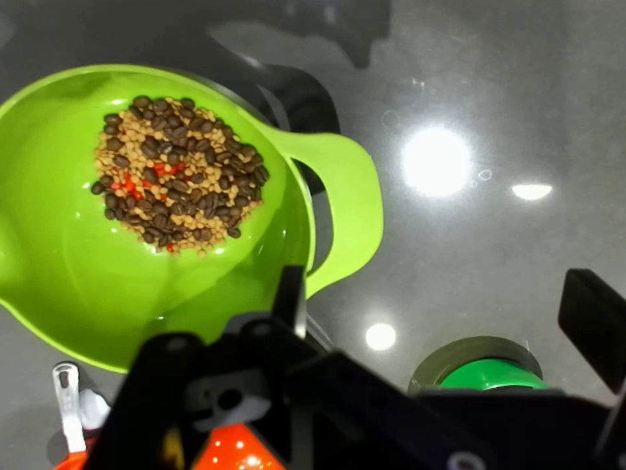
Taking the spot at pixel [458, 23] as the reference, how far behind it is the spot at pixel [189, 230] in depth? A rough figure will do. Answer: 6 centimeters
Okay, the spot at pixel [449, 318] versus the bowl at pixel [42, 170]: which one's closer to the camera? Answer: The bowl at pixel [42, 170]
Is the spot at pixel [550, 410] more distant from the camera than 4 centimeters? Answer: Yes
The spot at pixel [449, 318] and the spot at pixel [287, 269]: distance? A rough figure will do. Answer: 27 centimeters
distance from the bowl at pixel [42, 170] to the spot at pixel [550, 410]? A rough figure will do. Answer: 32 centimeters
From the camera, how far is the spot at pixel [250, 281]? A rough figure will do. Answer: 35 centimeters
